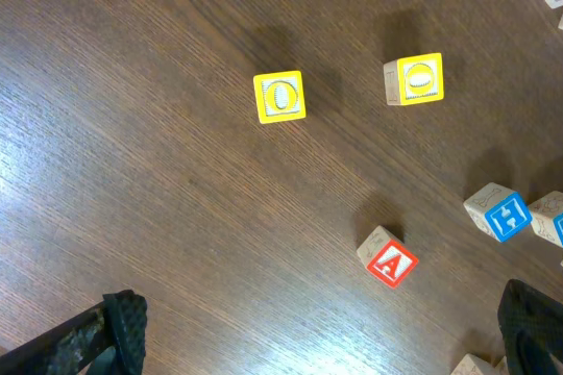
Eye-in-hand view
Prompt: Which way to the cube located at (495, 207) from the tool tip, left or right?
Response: Looks like right.

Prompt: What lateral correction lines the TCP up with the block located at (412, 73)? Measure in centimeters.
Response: 6.6 cm to the right, approximately.

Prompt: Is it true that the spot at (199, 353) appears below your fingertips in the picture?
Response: Yes.

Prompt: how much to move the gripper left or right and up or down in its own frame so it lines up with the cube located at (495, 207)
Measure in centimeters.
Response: Shift 13.7 cm to the right and 5.1 cm down.

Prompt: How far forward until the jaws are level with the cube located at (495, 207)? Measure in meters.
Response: The cube located at (495, 207) is 0.148 m ahead.

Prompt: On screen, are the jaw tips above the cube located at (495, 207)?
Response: No.

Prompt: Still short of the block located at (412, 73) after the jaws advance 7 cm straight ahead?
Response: yes

